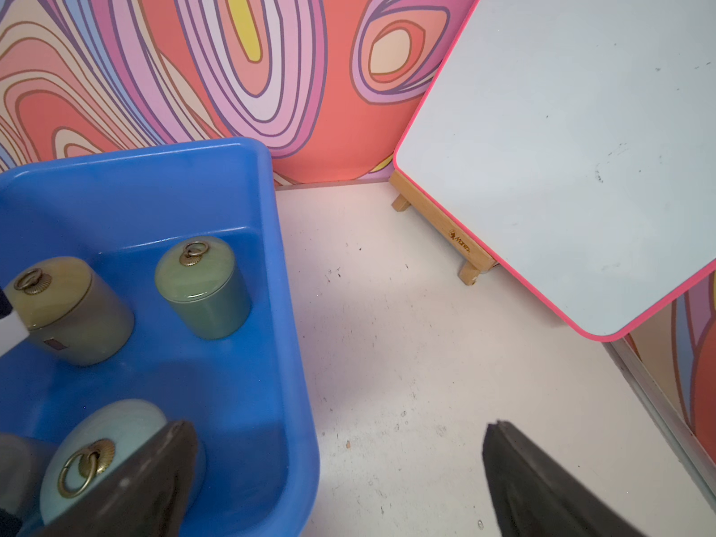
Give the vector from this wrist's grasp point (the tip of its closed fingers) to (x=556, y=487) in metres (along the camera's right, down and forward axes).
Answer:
(0.048, -0.005, -0.026)

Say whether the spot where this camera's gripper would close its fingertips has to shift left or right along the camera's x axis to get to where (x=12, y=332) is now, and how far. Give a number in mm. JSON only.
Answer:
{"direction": "left", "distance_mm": 212}

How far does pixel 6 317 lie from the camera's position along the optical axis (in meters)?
0.174

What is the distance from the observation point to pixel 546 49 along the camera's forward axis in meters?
0.338

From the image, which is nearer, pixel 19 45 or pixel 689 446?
pixel 689 446

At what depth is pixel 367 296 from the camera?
398mm

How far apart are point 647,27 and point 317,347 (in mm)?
430

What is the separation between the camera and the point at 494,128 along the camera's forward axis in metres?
0.378

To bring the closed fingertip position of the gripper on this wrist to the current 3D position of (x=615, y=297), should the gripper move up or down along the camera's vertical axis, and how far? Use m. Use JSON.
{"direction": "up", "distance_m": 0.024}

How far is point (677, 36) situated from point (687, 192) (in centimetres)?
12.6

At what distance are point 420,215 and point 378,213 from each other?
7.0cm

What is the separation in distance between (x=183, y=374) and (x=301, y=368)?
0.632 ft

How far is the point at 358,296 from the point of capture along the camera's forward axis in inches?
15.65

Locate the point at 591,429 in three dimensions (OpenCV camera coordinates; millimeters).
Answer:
(239, 154, 319)

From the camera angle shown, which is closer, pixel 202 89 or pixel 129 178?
pixel 129 178

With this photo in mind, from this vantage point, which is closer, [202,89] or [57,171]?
[57,171]

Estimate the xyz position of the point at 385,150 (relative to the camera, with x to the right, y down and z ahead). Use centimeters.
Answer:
(4.9, -20.0, 54.8)

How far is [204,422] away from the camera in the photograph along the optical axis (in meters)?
0.299

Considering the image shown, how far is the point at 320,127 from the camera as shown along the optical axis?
501mm

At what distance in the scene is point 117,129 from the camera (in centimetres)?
44.9

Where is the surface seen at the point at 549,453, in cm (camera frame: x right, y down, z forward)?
(18.7, 16.9, 30.3)

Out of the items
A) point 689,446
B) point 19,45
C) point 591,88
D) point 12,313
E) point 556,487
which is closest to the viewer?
point 556,487

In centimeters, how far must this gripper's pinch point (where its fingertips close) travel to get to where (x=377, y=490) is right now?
22.6

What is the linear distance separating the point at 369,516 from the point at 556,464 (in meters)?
0.245

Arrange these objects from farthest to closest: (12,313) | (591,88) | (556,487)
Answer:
(591,88) → (12,313) → (556,487)

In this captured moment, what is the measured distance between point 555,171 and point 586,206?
0.154 feet

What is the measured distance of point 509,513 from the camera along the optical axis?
0.282 feet
